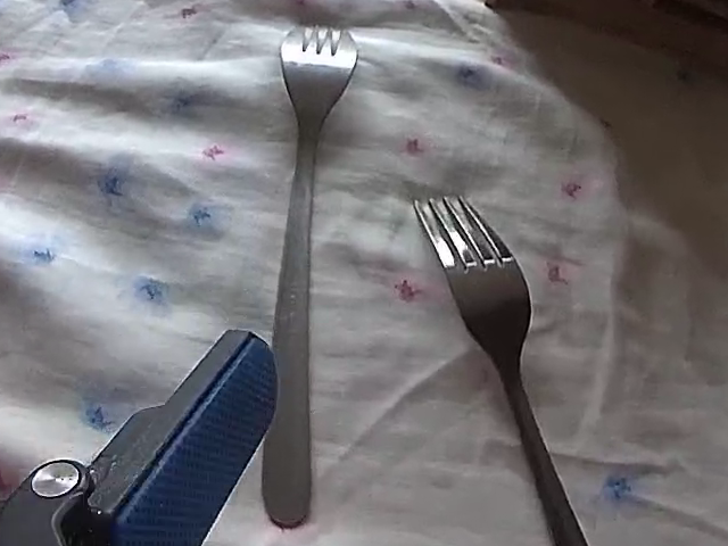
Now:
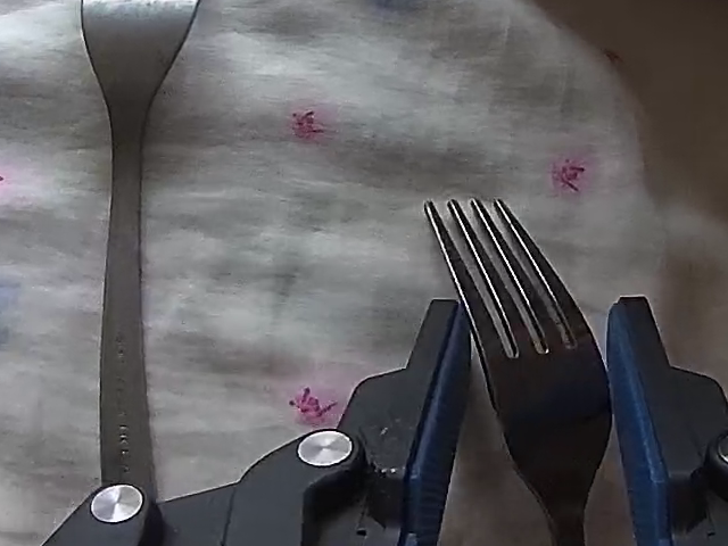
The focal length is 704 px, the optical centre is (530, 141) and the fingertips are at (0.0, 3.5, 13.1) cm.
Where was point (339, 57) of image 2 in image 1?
[434, 110]
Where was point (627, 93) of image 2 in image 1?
[613, 145]
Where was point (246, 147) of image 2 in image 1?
[377, 152]
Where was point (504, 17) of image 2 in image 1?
[537, 96]
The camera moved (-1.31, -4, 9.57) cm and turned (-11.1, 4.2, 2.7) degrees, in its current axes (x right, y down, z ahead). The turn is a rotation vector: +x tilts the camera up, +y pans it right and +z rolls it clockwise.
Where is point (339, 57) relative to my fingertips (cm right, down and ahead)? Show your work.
In image 1: (434, 110)
Lens distortion: small
Without the rotation = (434, 110) rotated by (11.1, -4.2, -2.7) degrees = (373, -25)
Parallax in y = -25 - 57 = -82 px
Pixels from centre = -25 - 141 = -166 px
Depth = (focal length * move down - pixels from centre * move ahead) / parallax = (704 * (-4) - (-166) * 9.57) / (-82) = (-2816 - (-1588.62)) / (-82) = -1227.38 / (-82) = 15.0 cm
Right of the camera = (x - centre x) * depth / focal length = (339 - 530) * 15.0 / 704 = -4.1 cm
Down from the camera = (y - centre y) * depth / focal length = (57 - 141) * 15.0 / 704 = -1.8 cm
Offset = (right, down, depth) - fingertips = (-4.1, -1.8, 15.0) - (0.0, 3.5, 13.1) = (-4.1, -5.3, 1.9) cm
Between the fingers? no
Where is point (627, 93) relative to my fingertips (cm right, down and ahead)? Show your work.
In image 1: (613, 145)
Lens distortion: small
Without the rotation = (613, 145) rotated by (11.1, -4.2, -2.7) degrees = (559, 5)
Parallax in y = 5 - 93 = -88 px
Pixels from centre = 5 - 141 = -136 px
Depth = (focal length * move down - pixels from centre * move ahead) / parallax = (704 * (-4) - (-136) * 9.57) / (-88) = (-2816 - (-1301.52)) / (-88) = -1514.48 / (-88) = 17.2 cm
Right of the camera = (x - centre x) * depth / focal length = (627 - 530) * 17.2 / 704 = 2.4 cm
Down from the camera = (y - centre y) * depth / focal length = (93 - 141) * 17.2 / 704 = -1.2 cm
Offset = (right, down, depth) - fingertips = (2.4, -1.2, 17.2) - (0.0, 3.5, 13.1) = (2.4, -4.7, 4.1) cm
Between the fingers? no
